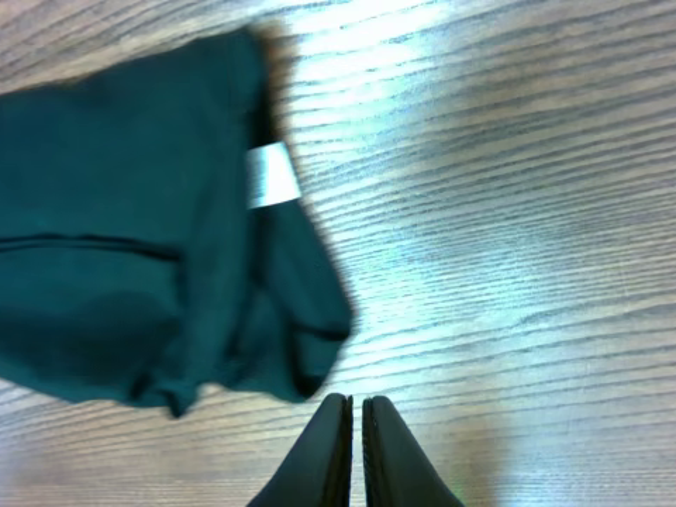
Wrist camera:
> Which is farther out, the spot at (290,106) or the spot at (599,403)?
the spot at (599,403)
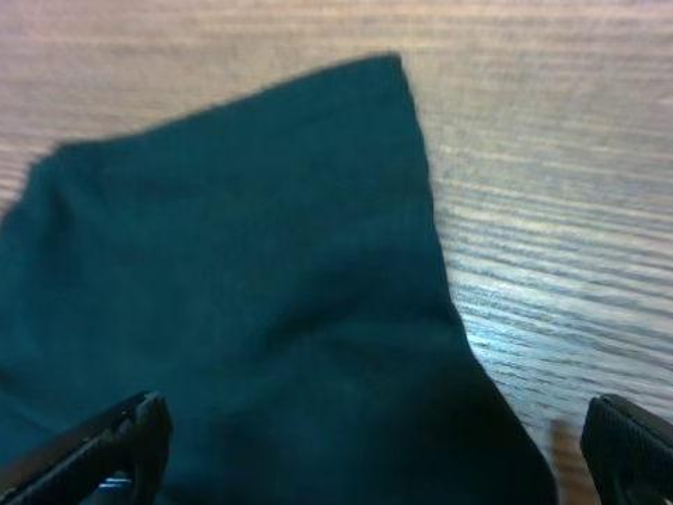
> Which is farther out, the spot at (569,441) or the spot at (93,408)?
the spot at (93,408)
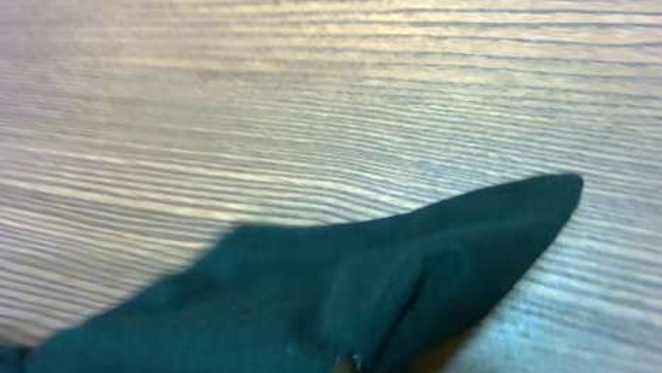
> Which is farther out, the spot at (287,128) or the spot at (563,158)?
the spot at (287,128)
